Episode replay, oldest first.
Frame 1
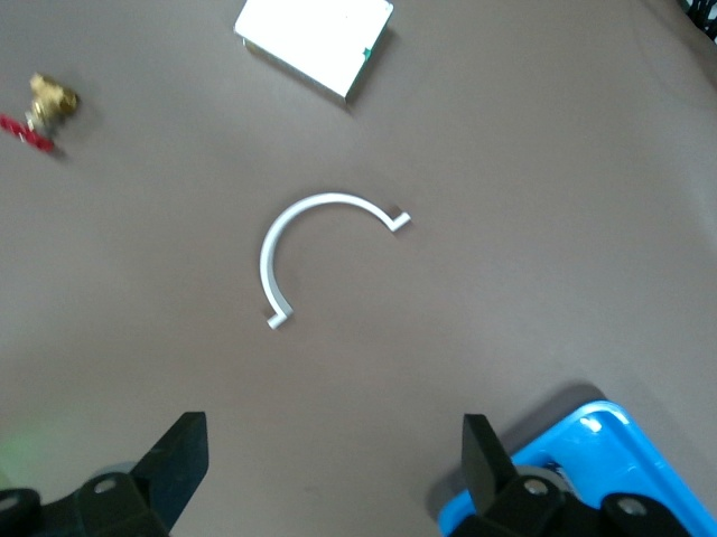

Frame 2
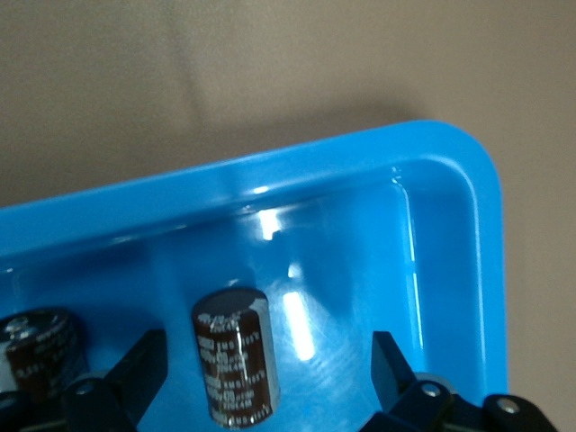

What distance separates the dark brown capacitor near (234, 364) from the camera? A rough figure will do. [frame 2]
I'd say 123 mm.
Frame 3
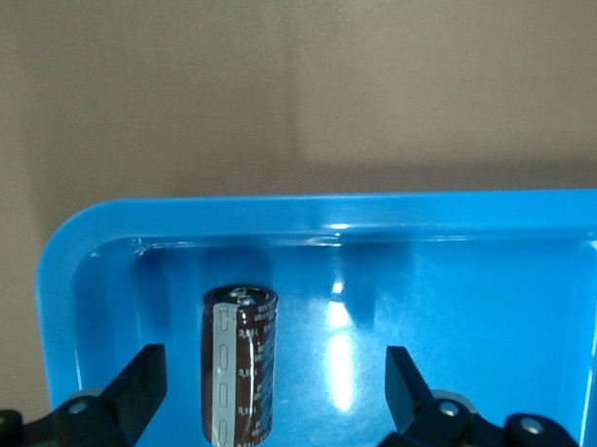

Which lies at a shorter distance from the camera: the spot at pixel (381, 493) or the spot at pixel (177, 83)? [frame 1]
Should be the spot at pixel (177, 83).
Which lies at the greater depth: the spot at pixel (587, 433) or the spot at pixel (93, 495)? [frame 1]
The spot at pixel (587, 433), by depth.
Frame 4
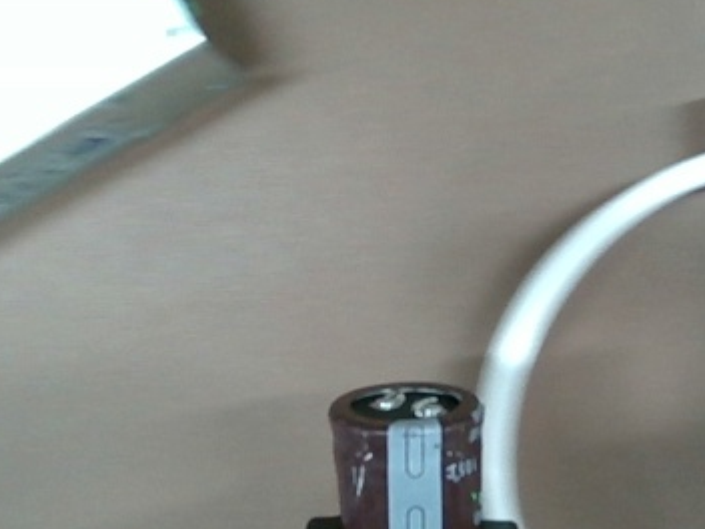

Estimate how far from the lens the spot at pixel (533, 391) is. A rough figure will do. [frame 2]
I'd estimate 212 mm.
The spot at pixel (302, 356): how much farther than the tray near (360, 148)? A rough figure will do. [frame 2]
Approximately 50 mm.
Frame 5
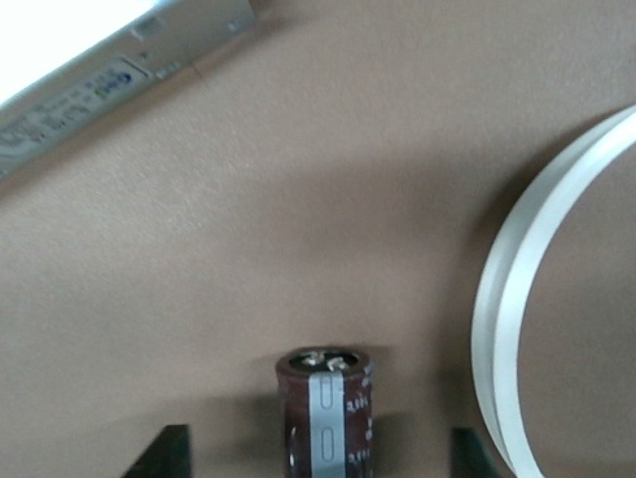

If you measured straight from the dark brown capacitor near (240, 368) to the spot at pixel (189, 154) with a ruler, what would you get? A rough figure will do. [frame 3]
It comes to 89 mm.
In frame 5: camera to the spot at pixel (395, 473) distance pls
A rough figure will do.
The camera is 170 mm from the spot at pixel (395, 473).
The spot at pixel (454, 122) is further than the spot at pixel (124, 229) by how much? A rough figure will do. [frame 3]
The gap is 32 mm.
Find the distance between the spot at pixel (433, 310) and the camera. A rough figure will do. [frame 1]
Around 512 mm.
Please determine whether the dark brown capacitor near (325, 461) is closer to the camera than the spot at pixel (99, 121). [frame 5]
Yes.
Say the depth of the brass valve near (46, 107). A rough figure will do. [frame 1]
The camera is 465 mm from the brass valve near (46, 107).
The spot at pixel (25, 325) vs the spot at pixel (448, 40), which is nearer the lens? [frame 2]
Looks like the spot at pixel (25, 325).
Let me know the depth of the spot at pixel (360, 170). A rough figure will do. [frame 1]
Approximately 489 mm.
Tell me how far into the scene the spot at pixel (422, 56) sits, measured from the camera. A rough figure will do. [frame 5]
The camera is 159 mm from the spot at pixel (422, 56).
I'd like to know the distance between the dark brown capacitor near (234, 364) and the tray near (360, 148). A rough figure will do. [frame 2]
About 86 mm.
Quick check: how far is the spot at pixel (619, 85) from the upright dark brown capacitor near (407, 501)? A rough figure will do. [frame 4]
137 mm or so.
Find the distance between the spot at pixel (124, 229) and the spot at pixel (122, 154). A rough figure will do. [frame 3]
Estimated: 44 mm.
